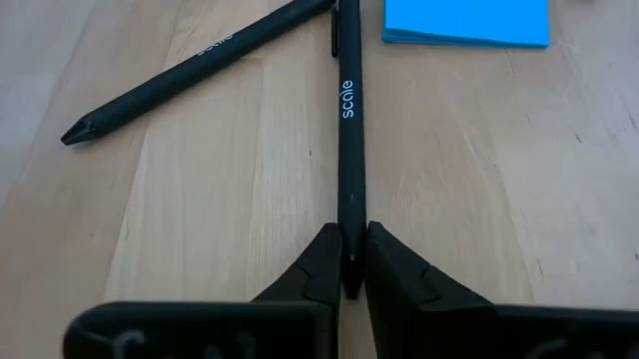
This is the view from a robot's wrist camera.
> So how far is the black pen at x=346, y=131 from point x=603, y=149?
3.7 inches
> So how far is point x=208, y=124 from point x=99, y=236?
1.9 inches
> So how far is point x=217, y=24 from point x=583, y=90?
5.9 inches
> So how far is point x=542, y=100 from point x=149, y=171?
5.8 inches
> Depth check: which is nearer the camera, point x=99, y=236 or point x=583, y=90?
Point x=99, y=236 is in front.
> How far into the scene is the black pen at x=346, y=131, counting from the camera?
4.1 inches from the camera.
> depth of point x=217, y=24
Roughly 5.2 inches from the viewpoint.
